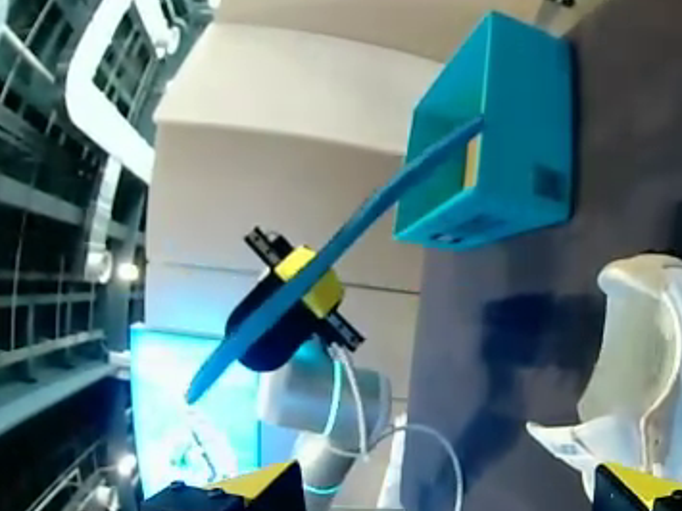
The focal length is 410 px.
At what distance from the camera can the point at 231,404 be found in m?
1.702

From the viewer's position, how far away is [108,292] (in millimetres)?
6623

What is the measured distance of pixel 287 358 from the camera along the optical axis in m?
0.352

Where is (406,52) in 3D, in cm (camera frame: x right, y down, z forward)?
(29.7, -116.6, 209.7)

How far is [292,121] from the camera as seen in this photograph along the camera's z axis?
69.47 inches

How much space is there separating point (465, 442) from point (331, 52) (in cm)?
198.3

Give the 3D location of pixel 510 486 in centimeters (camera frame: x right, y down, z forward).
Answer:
(22.8, 32.8, 46.9)

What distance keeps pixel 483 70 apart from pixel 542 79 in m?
0.173

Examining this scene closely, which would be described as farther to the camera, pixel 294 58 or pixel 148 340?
pixel 294 58

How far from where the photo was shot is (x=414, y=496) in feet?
2.770

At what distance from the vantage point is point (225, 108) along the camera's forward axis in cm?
173.4

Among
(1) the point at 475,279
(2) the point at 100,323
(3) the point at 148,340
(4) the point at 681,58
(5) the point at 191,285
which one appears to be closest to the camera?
(4) the point at 681,58

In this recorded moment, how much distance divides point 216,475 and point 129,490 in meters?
6.782

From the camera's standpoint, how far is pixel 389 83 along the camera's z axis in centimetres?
197.0

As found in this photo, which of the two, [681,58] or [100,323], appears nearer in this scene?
[681,58]

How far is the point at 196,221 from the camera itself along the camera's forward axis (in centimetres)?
189.6

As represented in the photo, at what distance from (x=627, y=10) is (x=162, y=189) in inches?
74.49
